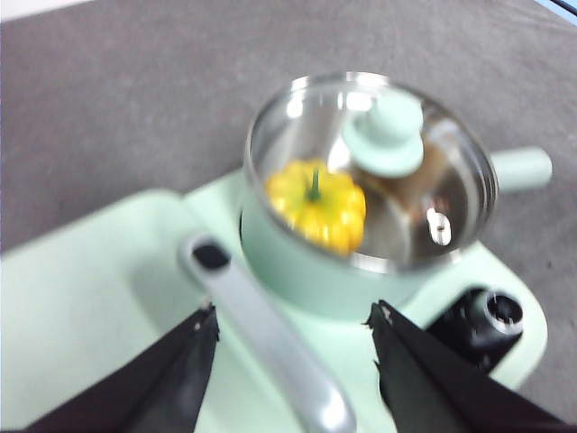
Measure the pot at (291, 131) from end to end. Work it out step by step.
Real size ~ 14.4 cm
Edge pixels: (246, 145), (466, 249)
Apparent size = sqrt((466 - 246)**2 + (249 - 145)**2) = 243 px
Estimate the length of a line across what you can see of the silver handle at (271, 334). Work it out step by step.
Real size ~ 2.2 cm
Edge pixels: (252, 348), (287, 323)
Apparent size = sqrt((287 - 252)**2 + (348 - 323)**2) = 43 px
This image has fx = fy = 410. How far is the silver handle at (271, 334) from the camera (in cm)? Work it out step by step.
Distance = focal length * real size / apparent size = 410 * 2.2 / 43 = 21.0 cm
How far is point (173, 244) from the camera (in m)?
0.265
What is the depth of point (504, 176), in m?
0.314
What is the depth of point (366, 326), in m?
0.294
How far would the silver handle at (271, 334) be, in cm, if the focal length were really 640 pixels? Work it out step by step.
Distance = focal length * real size / apparent size = 640 * 2.2 / 43 = 32.7 cm
